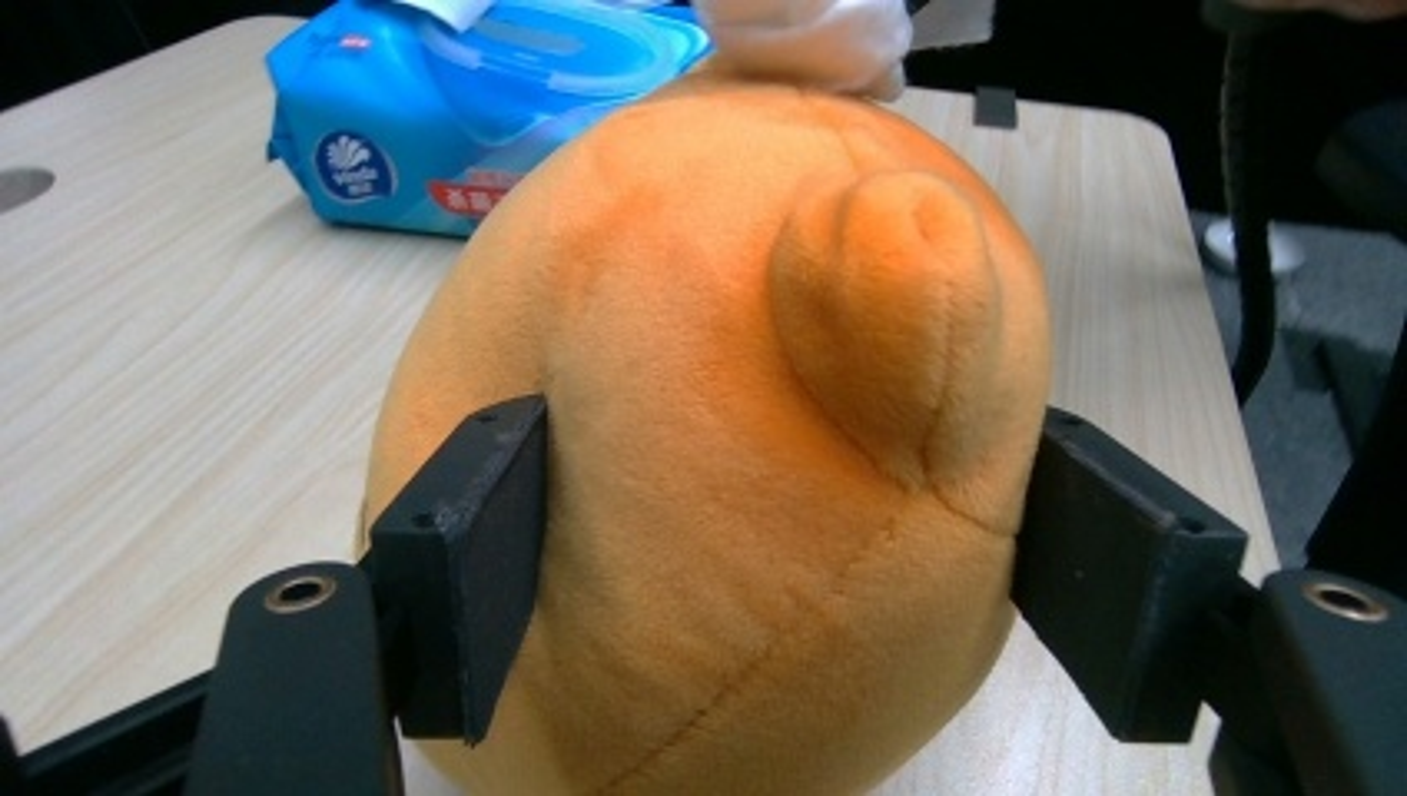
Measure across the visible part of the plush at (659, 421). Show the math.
Physical size ≈ 8.9 cm
Endpoints: (379, 421), (1040, 421)
Size in the image = 1040 − 379 = 661 px
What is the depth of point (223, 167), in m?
0.346
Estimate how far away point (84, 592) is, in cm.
18.2
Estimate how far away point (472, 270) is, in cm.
9.9
